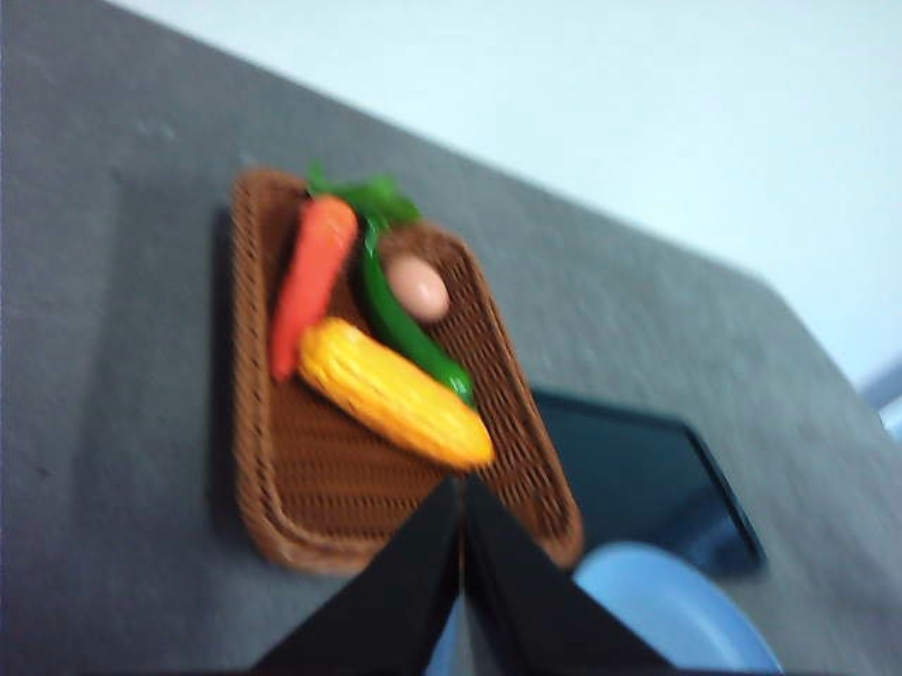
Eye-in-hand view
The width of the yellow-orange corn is 4.6 cm.
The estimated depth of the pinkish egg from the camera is 48.3 cm.
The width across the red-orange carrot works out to 3.1 cm.
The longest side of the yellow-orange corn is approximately 14.1 cm.
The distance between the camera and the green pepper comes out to 45.7 cm.
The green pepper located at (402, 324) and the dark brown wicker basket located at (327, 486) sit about 13.9 cm from each other.
